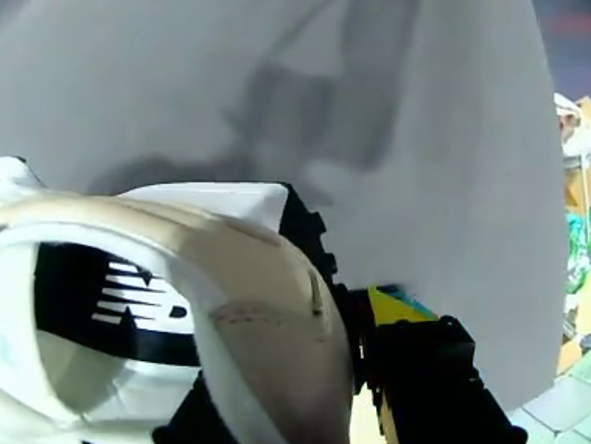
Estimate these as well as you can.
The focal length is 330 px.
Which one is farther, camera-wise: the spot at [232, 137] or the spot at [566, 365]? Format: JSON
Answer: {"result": "spot at [566, 365]"}
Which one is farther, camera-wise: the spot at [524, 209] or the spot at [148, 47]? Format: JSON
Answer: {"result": "spot at [524, 209]"}
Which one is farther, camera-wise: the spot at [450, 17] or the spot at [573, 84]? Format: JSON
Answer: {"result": "spot at [573, 84]"}
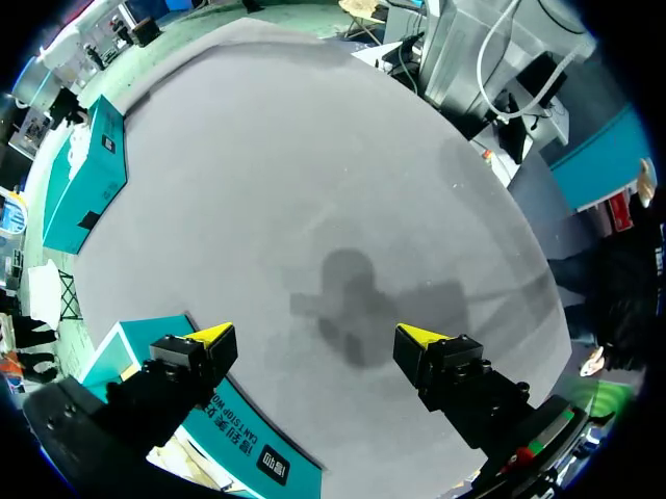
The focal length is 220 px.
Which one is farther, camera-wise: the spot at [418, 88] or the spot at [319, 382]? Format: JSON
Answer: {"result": "spot at [418, 88]"}
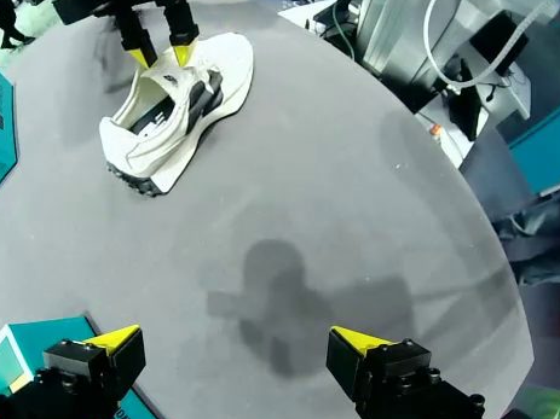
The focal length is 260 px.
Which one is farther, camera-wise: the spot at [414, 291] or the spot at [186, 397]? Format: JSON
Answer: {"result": "spot at [414, 291]"}
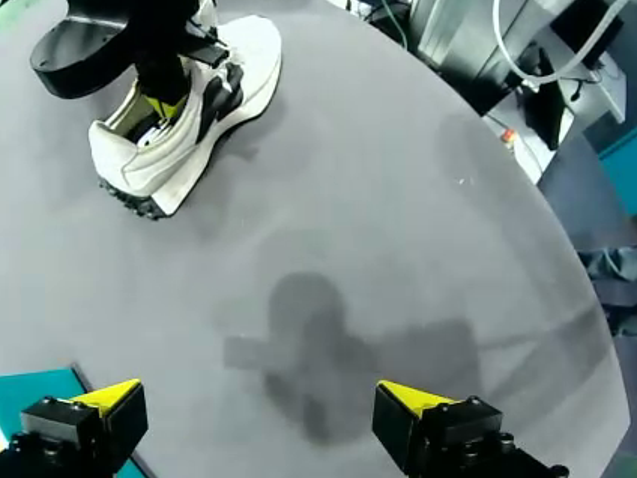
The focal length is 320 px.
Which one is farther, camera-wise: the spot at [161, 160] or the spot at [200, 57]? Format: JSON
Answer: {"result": "spot at [161, 160]"}
